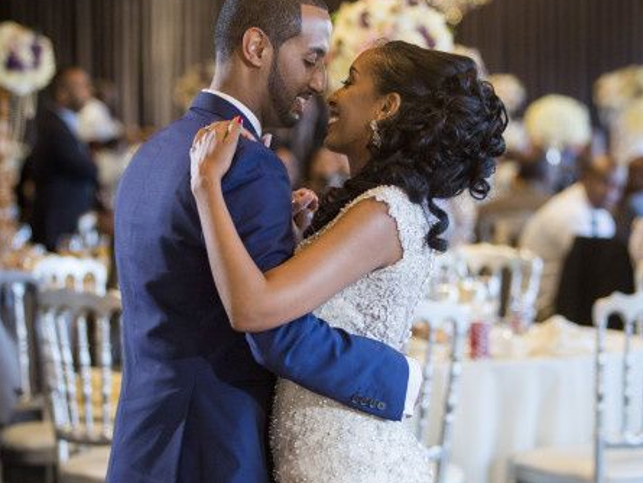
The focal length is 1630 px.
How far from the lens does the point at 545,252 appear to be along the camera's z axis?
836 cm

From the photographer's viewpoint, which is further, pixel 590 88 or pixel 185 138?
pixel 590 88

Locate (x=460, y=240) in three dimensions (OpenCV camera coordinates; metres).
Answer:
(0.59, 0.00, 6.86)

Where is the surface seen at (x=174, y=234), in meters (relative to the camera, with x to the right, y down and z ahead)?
(-0.21, -0.01, 2.30)

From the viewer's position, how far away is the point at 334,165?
8844mm

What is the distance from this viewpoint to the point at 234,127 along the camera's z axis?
2.20m

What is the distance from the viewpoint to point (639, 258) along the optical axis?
811 cm

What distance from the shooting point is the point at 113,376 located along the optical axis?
496 centimetres

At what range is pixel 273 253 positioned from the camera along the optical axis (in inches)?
89.0

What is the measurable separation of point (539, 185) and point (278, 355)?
26.6 feet

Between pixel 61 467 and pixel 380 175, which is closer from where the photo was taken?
pixel 380 175

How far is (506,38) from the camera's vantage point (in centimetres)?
1831

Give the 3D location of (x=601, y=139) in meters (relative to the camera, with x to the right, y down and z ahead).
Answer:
(2.73, -0.99, 15.75)

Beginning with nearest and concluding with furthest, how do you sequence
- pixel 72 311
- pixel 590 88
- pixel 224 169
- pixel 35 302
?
pixel 224 169 < pixel 72 311 < pixel 35 302 < pixel 590 88

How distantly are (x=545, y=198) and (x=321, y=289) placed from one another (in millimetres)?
8020

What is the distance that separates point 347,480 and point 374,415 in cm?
11

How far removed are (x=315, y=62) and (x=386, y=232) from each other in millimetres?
267

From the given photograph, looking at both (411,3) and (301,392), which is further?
(411,3)

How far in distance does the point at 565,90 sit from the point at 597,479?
46.0ft

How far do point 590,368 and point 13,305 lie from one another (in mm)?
2053

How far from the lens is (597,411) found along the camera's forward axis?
182 inches

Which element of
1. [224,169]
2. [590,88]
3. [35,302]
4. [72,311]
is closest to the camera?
[224,169]

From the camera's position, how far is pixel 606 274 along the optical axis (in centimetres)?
673
